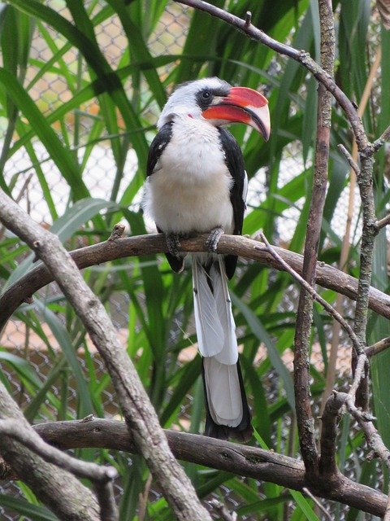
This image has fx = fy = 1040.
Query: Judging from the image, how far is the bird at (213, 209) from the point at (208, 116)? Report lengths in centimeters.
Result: The direct distance between the bird at (213, 209) and the point at (208, 116) works out to 11.4 centimeters.
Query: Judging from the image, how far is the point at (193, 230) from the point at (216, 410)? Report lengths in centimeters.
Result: The direct distance between the point at (193, 230) and the point at (216, 410) works out to 22.6 centimeters.
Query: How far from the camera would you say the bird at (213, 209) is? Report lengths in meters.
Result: The bird at (213, 209) lies at roughly 1.131 meters from the camera.
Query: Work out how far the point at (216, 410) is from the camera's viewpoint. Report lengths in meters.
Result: The depth of the point at (216, 410) is 1.010 meters.
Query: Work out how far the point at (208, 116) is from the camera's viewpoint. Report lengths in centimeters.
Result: The estimated depth of the point at (208, 116) from the camera is 117.2 centimeters.
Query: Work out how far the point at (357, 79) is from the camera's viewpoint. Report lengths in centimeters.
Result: The point at (357, 79) sits 101.9 centimeters from the camera.
